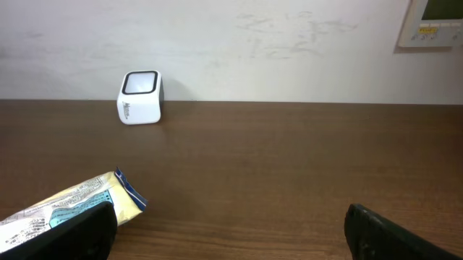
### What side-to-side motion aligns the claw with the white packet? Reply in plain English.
The left/right gap between the gripper fingers and the white packet measures 146 millimetres to the left.

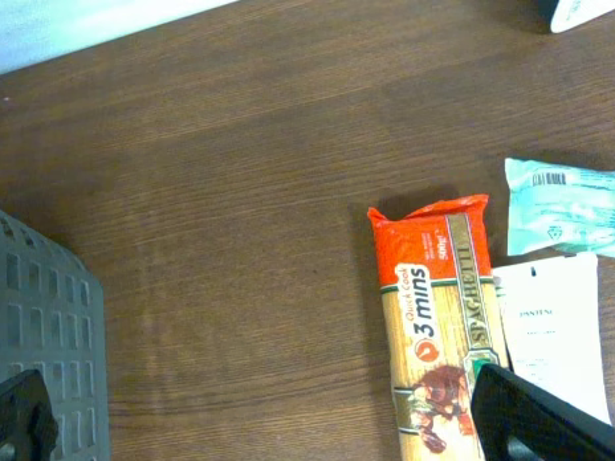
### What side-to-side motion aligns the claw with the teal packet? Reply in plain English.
The left/right gap between the gripper fingers and the teal packet measures 239 millimetres to the right.

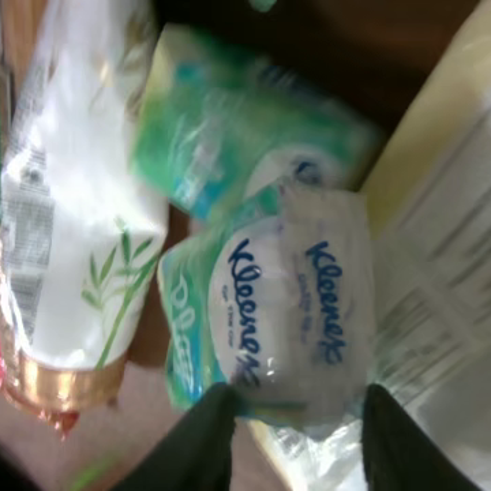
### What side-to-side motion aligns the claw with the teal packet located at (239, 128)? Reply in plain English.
The left/right gap between the gripper fingers and the teal packet located at (239, 128) measures 16 millimetres to the left.

